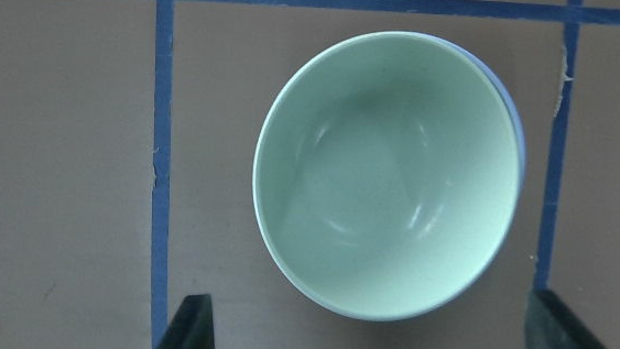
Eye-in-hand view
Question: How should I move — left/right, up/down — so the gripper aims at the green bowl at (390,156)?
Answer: 0.025 meters to the right and 0.018 meters up, then it's aligned.

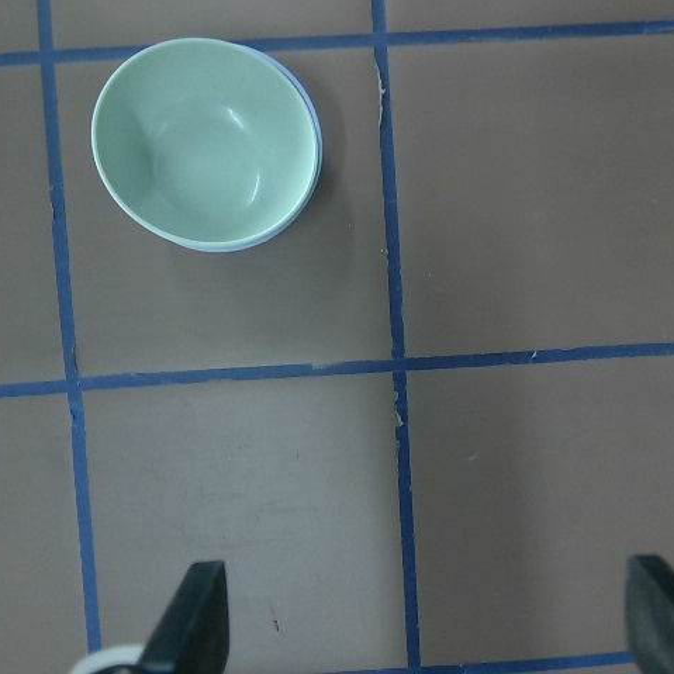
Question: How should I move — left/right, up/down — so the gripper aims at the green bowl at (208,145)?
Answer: 0.131 meters to the left and 0.160 meters up, then it's aligned.

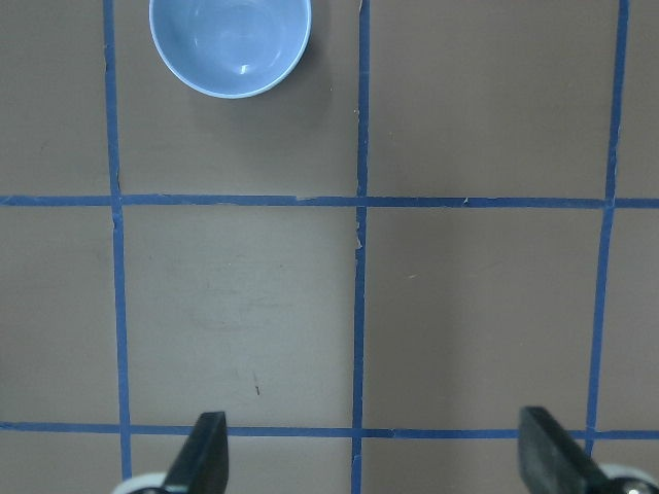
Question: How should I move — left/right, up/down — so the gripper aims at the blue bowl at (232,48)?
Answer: 0.109 meters to the left and 0.211 meters up, then it's aligned.

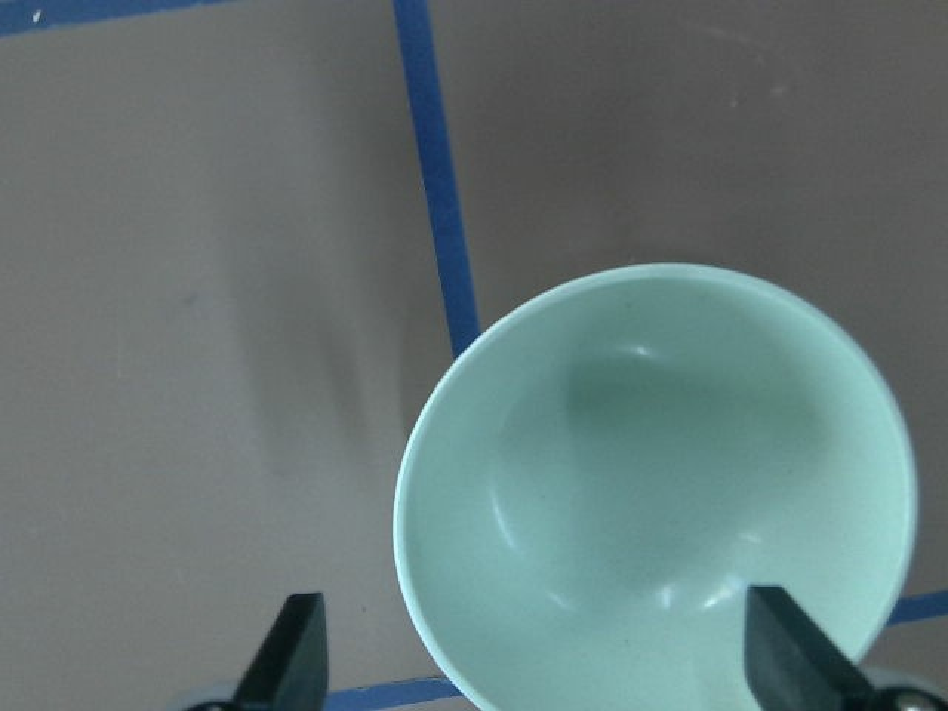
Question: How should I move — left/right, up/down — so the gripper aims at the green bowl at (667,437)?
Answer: 0.047 meters to the right and 0.026 meters up, then it's aligned.

